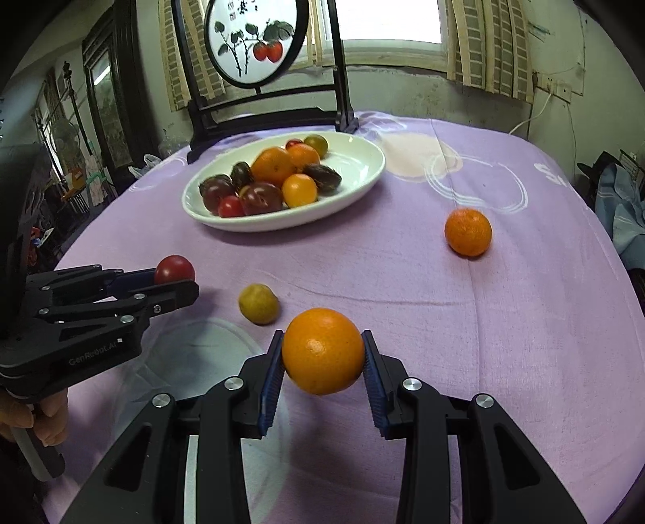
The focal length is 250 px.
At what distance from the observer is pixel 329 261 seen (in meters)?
0.206

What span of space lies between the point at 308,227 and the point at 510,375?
214 millimetres

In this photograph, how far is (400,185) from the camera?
275 millimetres

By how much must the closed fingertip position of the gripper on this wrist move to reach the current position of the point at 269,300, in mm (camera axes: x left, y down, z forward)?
(38, -19, 36)

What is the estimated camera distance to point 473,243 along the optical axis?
0.177 metres

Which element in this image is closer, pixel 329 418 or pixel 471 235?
pixel 329 418

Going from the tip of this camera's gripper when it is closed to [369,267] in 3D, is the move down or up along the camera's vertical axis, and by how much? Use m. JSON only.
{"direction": "up", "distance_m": 0.042}

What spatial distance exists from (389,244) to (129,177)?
1814 mm

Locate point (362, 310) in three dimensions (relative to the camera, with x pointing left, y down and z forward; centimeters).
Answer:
(-2.7, 2.5, 17.2)

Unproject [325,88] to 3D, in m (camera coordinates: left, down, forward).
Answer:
(-0.002, -0.329, 0.347)

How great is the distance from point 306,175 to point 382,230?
0.309 feet

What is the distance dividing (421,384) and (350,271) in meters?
0.130

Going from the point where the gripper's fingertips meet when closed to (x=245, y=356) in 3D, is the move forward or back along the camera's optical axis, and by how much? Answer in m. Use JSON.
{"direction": "forward", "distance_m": 0.027}

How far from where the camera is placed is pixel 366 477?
98 millimetres

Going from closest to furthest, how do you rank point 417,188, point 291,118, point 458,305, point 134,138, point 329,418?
1. point 329,418
2. point 458,305
3. point 417,188
4. point 291,118
5. point 134,138

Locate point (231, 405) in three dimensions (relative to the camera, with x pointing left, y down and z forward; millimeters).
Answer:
(29, 41, 66)

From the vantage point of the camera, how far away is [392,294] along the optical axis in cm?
17.7

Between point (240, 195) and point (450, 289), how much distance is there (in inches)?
8.08

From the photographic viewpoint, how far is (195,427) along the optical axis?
0.060 m

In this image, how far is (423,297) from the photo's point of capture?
0.171 meters

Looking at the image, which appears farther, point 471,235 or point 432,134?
point 432,134

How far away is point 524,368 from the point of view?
11.8 cm

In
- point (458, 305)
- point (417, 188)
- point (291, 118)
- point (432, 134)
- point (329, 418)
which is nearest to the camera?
point (329, 418)

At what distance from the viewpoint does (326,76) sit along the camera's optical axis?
793mm

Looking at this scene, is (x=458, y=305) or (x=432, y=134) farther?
(x=432, y=134)

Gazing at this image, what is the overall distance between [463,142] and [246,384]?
46.2cm

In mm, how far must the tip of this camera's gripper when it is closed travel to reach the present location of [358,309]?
51
